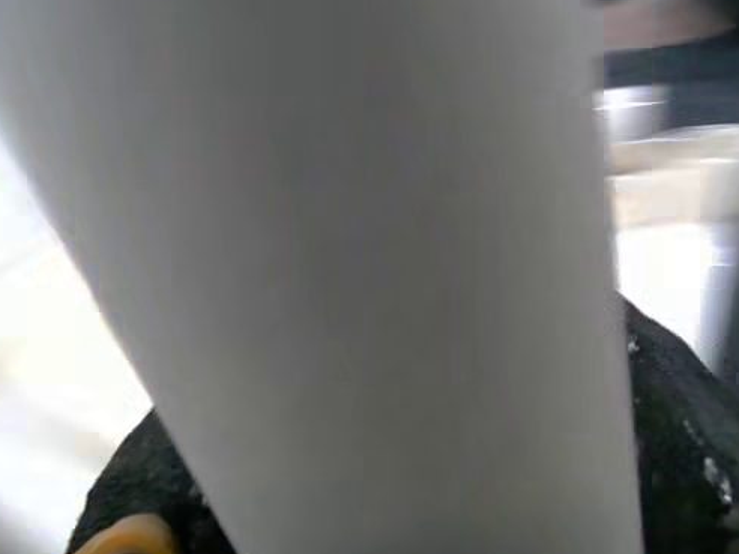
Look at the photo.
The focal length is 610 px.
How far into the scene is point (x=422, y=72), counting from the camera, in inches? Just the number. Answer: 1.6
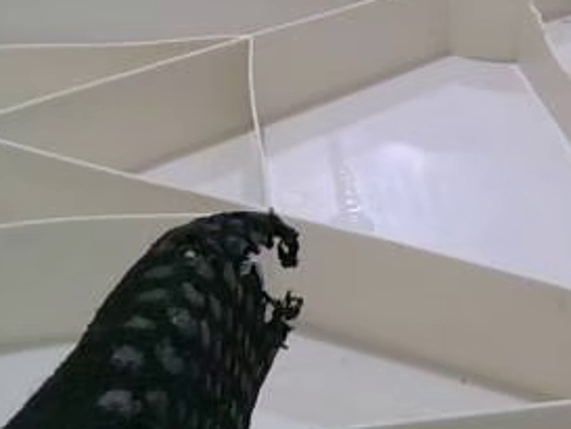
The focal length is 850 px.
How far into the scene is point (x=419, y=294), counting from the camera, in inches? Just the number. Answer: 7.7
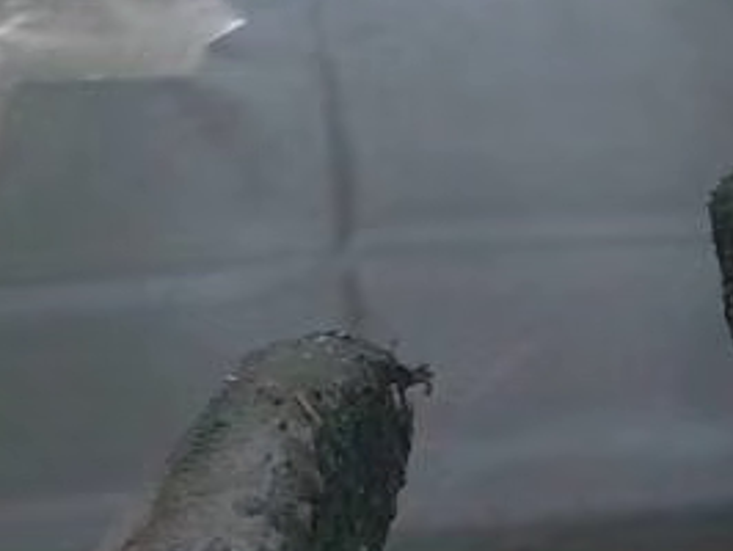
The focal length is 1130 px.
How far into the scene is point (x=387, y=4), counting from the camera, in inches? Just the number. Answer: 12.4
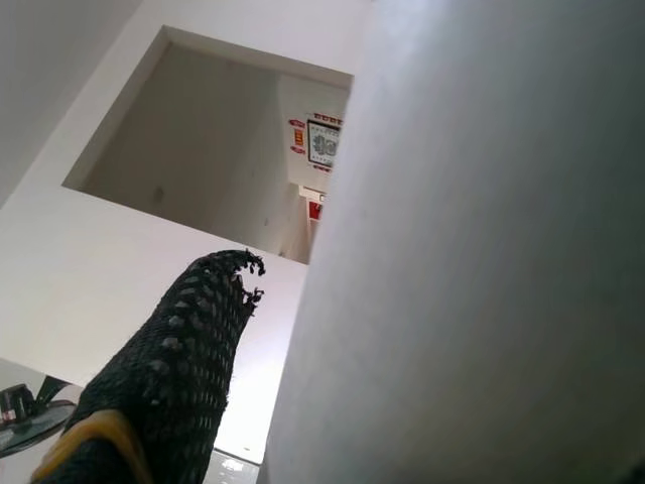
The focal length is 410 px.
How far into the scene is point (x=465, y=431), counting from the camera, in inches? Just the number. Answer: 2.5
